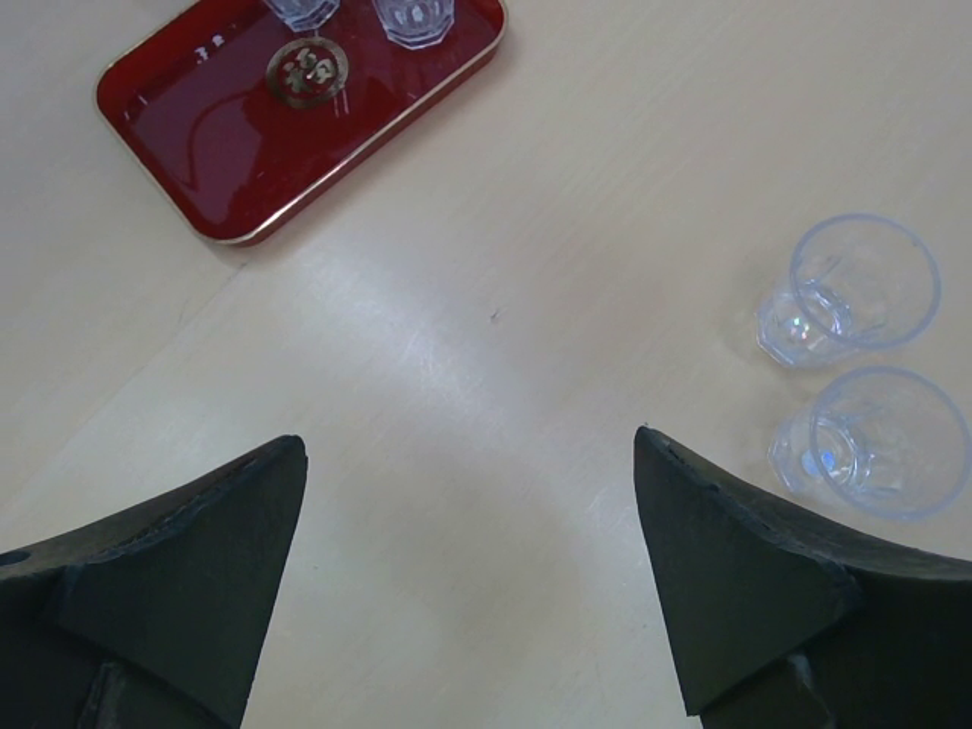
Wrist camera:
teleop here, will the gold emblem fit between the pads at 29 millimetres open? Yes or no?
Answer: no
